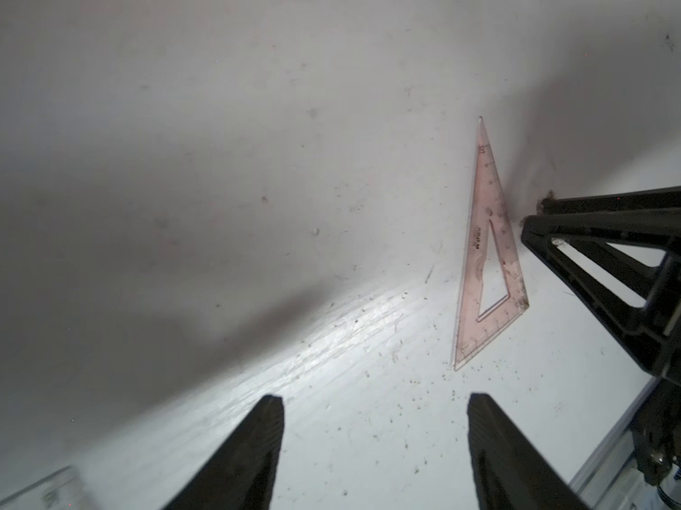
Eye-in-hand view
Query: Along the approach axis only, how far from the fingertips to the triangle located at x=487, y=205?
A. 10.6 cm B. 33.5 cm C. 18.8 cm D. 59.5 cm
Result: A. 10.6 cm
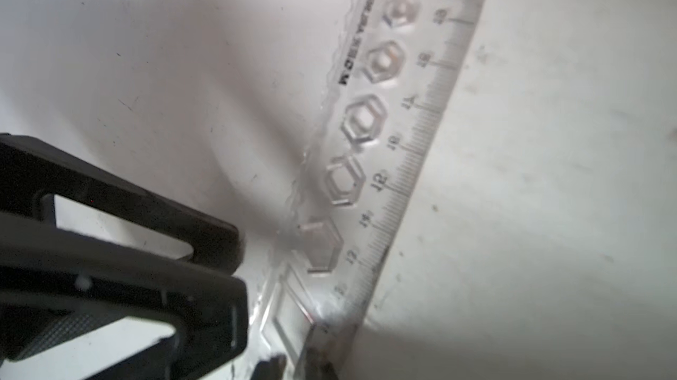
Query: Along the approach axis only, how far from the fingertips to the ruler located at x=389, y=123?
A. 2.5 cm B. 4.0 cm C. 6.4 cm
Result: A. 2.5 cm
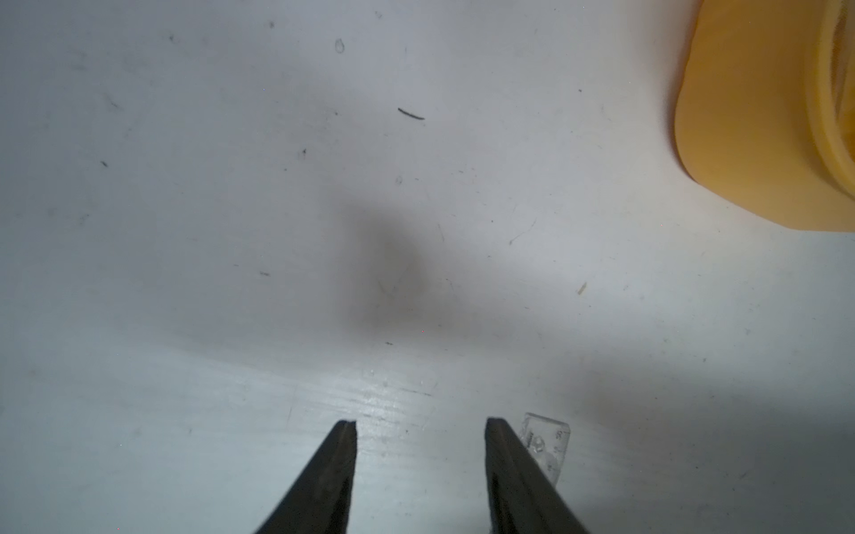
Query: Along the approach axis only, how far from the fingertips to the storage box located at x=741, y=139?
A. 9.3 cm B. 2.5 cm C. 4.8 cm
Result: A. 9.3 cm
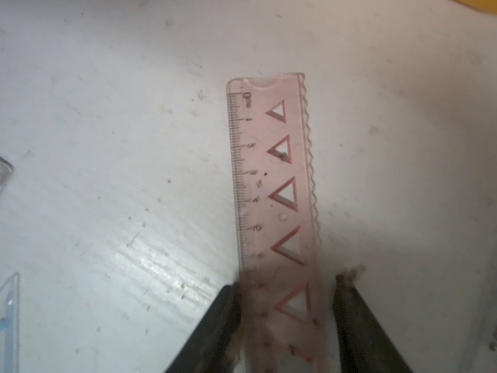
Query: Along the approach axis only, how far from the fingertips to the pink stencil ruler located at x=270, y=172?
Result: 1.8 cm
